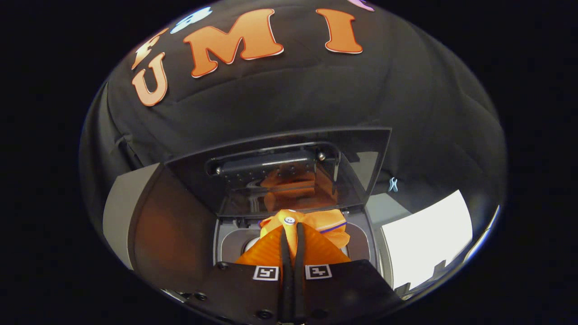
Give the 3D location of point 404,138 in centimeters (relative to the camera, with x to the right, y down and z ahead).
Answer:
(69.1, -21.2, 71.0)

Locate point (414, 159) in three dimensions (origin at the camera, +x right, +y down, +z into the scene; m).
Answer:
(0.899, -0.081, 0.817)

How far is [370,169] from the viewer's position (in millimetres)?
225

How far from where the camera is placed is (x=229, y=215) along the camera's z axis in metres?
0.32

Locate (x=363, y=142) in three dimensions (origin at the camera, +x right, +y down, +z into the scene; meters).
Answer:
(0.094, -0.040, 0.178)

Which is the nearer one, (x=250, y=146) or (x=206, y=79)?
(x=250, y=146)

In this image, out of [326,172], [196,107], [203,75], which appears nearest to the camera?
[326,172]

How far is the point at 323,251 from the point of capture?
0.294 ft

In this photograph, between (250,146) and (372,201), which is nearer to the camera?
(250,146)

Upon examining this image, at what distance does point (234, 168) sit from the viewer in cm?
20.0

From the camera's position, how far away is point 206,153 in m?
0.18

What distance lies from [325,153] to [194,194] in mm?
279

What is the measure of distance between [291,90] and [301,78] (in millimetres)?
73

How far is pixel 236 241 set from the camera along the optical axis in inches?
12.24

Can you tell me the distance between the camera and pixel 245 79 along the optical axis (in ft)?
1.49

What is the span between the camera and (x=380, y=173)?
40.26 inches

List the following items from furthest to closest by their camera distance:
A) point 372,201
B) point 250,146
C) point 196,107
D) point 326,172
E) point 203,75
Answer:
point 372,201 > point 196,107 > point 203,75 > point 326,172 > point 250,146

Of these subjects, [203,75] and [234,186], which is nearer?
[234,186]

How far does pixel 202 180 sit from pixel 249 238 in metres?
0.21

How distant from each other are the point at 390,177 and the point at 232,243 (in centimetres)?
124.6

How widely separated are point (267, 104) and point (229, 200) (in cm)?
47.1

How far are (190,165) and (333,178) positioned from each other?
0.23m

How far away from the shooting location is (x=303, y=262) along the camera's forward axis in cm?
7.6
